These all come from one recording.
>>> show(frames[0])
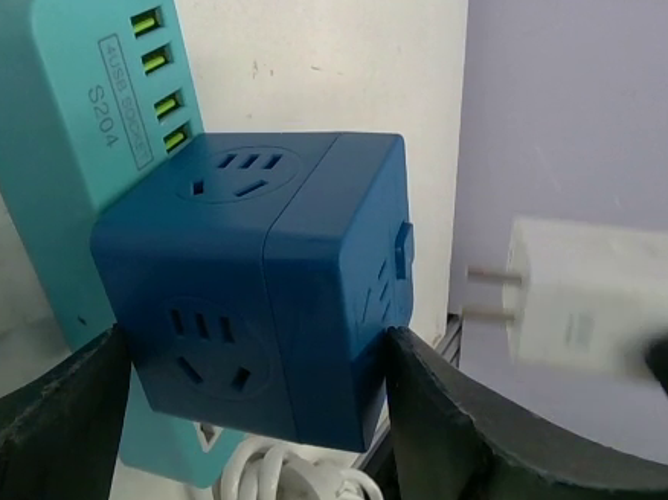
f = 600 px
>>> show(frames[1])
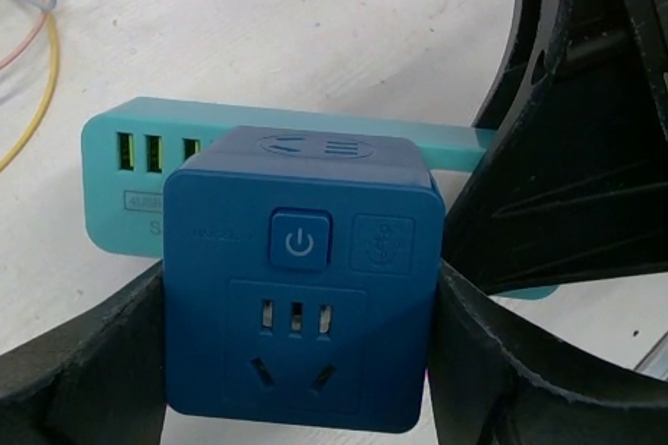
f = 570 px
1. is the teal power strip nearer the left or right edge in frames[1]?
left
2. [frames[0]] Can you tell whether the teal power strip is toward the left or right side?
left
